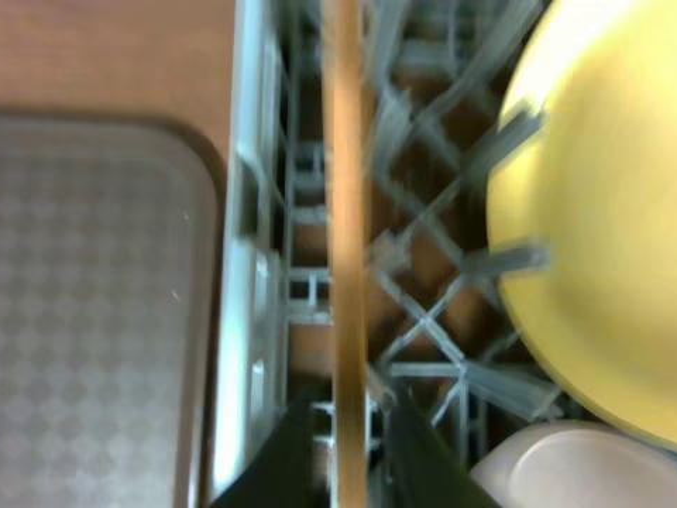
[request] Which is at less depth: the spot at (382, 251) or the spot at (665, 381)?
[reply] The spot at (665, 381).
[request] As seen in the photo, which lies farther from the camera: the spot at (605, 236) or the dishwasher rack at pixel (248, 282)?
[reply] The spot at (605, 236).
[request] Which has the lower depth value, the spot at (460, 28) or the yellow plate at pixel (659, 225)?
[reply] The yellow plate at pixel (659, 225).
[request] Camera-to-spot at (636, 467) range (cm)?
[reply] 18.7 cm.
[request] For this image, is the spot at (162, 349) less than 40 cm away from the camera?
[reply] Yes.
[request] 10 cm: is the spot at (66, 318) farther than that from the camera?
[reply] Yes.
